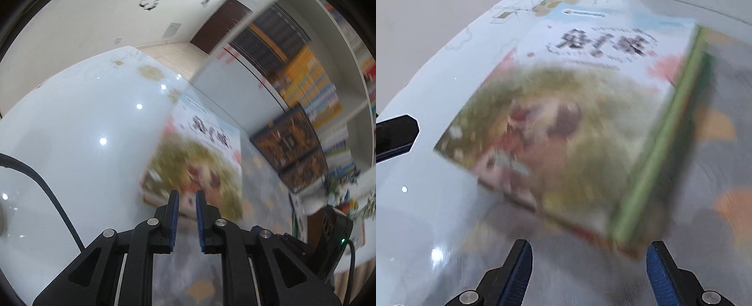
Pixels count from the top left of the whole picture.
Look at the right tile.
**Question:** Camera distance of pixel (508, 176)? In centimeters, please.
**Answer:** I'd estimate 15.2 cm.

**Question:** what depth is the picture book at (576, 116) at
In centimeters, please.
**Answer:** It's roughly 16.2 cm from the lens.

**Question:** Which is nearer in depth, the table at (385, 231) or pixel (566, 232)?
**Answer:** The closer one is pixel (566, 232).

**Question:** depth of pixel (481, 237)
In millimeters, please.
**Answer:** Roughly 193 mm.

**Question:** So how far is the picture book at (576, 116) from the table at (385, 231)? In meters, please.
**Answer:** ~0.236 m

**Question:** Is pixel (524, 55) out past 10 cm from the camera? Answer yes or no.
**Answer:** yes

